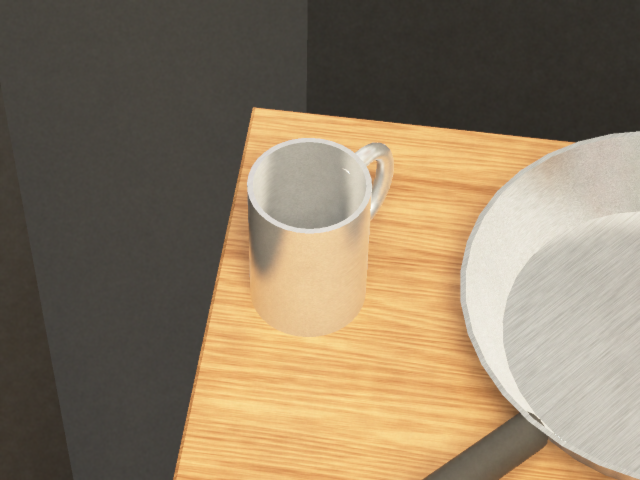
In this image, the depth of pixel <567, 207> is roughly 103.5 cm.
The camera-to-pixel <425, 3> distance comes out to 147.7 cm.
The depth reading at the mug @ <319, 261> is 94.1 cm.
